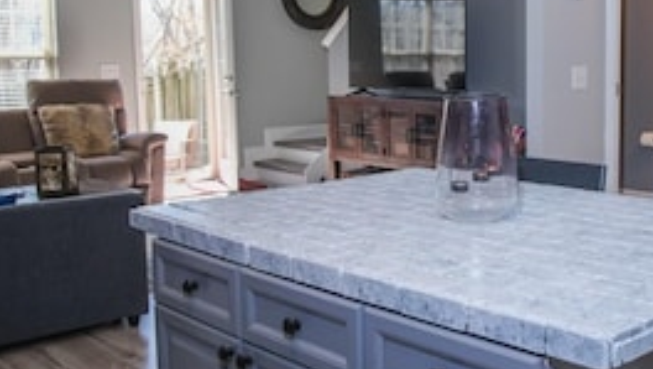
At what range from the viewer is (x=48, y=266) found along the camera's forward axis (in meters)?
4.06

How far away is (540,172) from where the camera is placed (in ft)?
9.12

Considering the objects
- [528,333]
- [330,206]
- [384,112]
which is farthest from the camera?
[384,112]

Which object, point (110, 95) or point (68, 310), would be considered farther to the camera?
point (110, 95)

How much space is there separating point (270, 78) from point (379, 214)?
6540mm

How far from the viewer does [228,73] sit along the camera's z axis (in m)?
8.14

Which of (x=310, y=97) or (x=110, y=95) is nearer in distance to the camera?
(x=110, y=95)

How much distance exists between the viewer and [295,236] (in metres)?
1.94

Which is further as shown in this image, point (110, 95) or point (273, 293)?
point (110, 95)

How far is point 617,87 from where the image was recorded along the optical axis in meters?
5.16

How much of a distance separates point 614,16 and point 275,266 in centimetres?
391

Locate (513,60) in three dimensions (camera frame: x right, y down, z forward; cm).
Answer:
(133, -88, 604)

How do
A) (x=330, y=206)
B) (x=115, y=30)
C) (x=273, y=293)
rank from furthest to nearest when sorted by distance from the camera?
1. (x=115, y=30)
2. (x=330, y=206)
3. (x=273, y=293)

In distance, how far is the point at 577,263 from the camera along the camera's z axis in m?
1.60

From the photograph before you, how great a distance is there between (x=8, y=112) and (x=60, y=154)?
319 cm

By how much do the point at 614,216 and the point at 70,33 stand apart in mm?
6409

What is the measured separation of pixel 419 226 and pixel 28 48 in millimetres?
6238

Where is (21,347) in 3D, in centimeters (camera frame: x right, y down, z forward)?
(-133, 72, 417)

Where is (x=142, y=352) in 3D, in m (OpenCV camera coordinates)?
(-0.78, 0.73, 4.01)

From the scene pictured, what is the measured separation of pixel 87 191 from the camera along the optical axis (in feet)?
15.4

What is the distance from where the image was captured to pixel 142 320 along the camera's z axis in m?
4.44

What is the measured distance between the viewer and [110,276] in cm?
423

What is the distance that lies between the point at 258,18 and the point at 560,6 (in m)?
4.23
